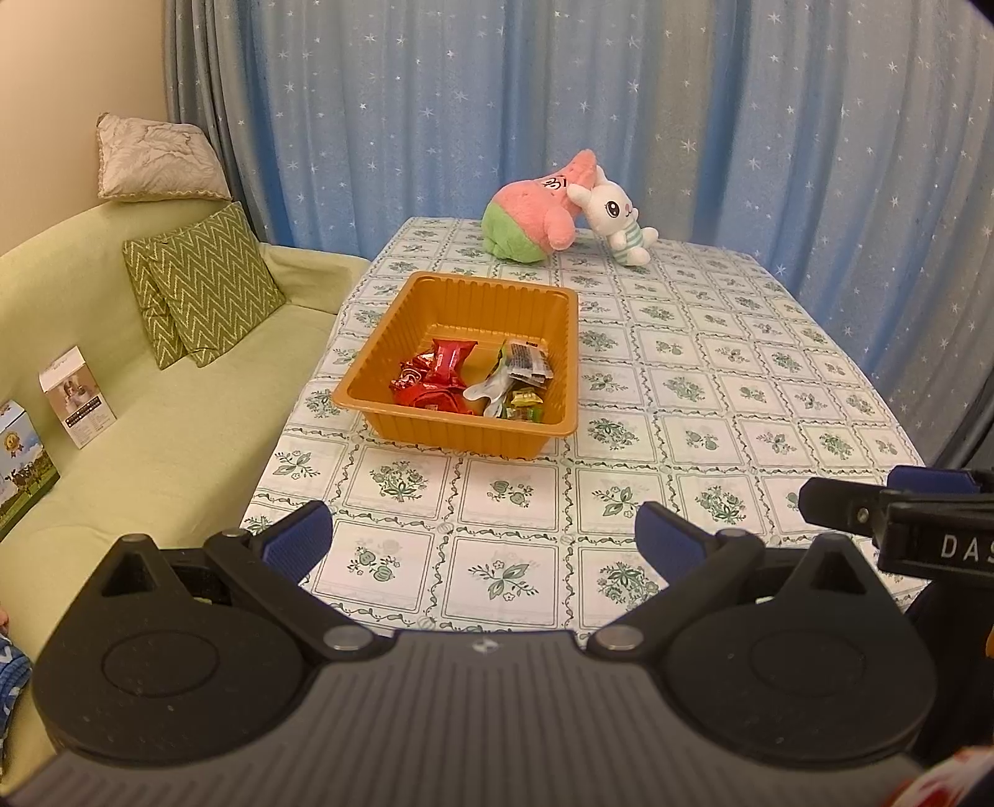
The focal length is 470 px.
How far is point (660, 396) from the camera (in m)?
0.516
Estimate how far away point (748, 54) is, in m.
0.693
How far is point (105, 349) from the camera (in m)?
0.930
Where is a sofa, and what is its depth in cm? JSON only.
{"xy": [187, 429], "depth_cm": 89.8}
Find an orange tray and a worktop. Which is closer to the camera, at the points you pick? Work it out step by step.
Orange tray: pixel (460, 289), depth: about 58.9 cm
Worktop: pixel (715, 398), depth: about 51.8 cm
Comparison: 51.8 < 58.9
Closer: worktop
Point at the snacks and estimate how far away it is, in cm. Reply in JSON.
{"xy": [450, 362], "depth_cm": 50.0}
